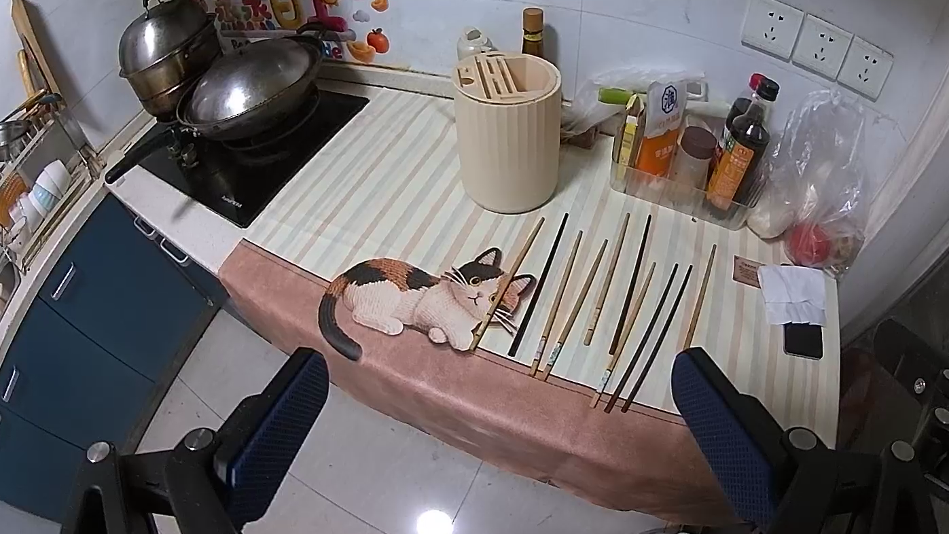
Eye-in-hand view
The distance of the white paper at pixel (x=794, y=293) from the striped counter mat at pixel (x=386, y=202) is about 654 mm.
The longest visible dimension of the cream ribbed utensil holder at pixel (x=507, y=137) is 233 mm.
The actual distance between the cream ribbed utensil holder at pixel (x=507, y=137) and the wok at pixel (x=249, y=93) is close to 515 mm.
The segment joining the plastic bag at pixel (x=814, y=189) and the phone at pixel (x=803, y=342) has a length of 229 mm.
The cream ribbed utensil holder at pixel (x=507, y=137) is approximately 137 mm in width.
